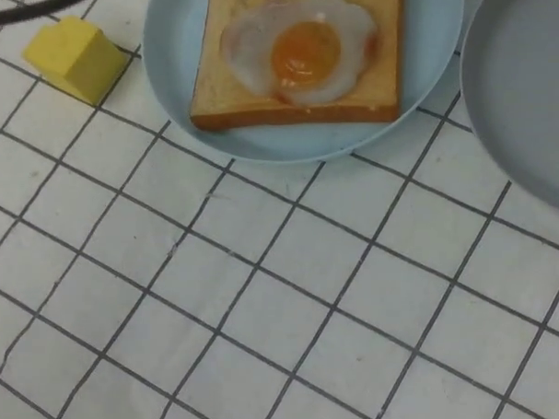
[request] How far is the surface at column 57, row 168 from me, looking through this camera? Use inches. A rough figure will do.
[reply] It's 20 inches away.
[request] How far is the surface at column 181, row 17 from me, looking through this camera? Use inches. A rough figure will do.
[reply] It's 20 inches away.
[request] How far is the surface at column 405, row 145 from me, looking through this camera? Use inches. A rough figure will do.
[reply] It's 18 inches away.
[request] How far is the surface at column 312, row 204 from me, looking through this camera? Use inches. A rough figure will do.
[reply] It's 18 inches away.
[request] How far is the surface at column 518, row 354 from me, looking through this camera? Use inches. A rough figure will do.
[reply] It's 15 inches away.
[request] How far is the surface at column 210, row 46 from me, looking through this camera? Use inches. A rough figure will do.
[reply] It's 19 inches away.
